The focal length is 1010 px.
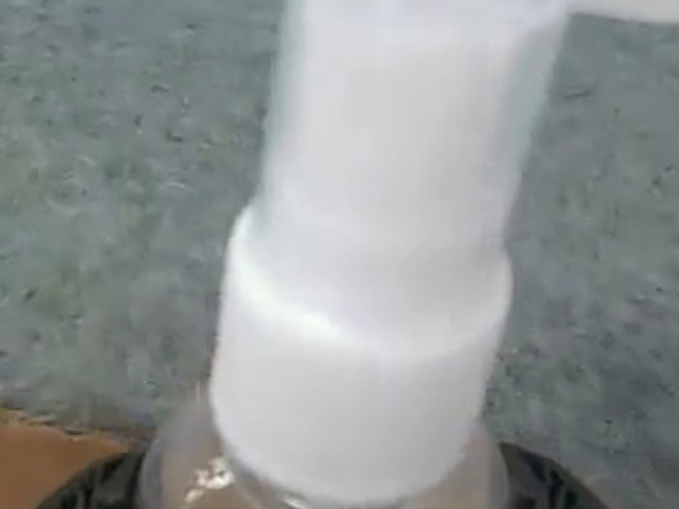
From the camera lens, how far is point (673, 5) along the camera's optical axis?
388 millimetres

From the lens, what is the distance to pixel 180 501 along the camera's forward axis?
0.368 ft

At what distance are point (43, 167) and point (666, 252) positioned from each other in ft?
0.680

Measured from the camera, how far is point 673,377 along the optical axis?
0.294m

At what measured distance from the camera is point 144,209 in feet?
1.098

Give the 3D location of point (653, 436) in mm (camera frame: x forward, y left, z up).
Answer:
(281, -88, -51)

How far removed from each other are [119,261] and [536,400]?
0.137 m

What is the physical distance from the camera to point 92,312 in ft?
1.014

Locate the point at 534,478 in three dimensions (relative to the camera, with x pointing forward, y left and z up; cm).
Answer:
(12.0, -2.3, -2.7)

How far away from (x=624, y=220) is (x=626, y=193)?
0.46 inches

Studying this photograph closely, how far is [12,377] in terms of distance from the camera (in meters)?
0.292

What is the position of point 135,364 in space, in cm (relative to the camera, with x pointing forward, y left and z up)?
(29.8, 6.0, -3.2)

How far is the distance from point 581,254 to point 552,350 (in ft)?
0.127

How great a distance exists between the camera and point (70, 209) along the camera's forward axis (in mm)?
333

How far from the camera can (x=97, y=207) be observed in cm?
33.5

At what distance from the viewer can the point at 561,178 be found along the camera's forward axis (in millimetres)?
341
